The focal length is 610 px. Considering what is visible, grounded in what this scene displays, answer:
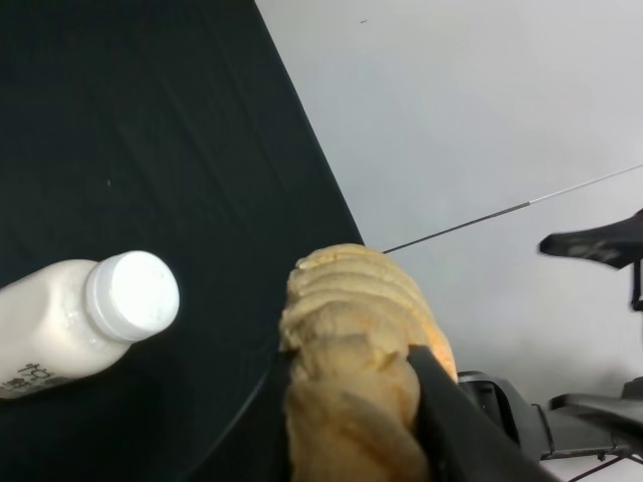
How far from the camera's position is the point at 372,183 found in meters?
0.804

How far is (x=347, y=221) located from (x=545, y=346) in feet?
0.962

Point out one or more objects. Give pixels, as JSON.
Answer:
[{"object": "roll", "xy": [352, 331]}]

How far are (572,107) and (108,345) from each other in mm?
600

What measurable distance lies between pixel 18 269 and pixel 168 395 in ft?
0.436

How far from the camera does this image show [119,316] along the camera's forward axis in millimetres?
241

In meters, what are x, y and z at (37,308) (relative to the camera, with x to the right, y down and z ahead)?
(-0.112, 0.028, 0.244)

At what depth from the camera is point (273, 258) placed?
1.984 ft

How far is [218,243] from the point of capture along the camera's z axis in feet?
1.738

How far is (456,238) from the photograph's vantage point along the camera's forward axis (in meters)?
0.777

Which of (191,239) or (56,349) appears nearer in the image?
(56,349)

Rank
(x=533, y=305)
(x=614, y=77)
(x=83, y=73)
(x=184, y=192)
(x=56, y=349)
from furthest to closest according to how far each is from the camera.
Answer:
(x=533, y=305) → (x=614, y=77) → (x=184, y=192) → (x=83, y=73) → (x=56, y=349)

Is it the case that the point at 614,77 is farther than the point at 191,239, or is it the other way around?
the point at 614,77

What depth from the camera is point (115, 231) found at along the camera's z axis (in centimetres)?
42.3

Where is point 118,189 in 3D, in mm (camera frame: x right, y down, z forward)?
(-145, -35, 441)

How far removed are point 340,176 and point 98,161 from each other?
426mm

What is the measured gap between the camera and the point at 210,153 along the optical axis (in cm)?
56.5

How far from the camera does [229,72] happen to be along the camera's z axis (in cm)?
64.7
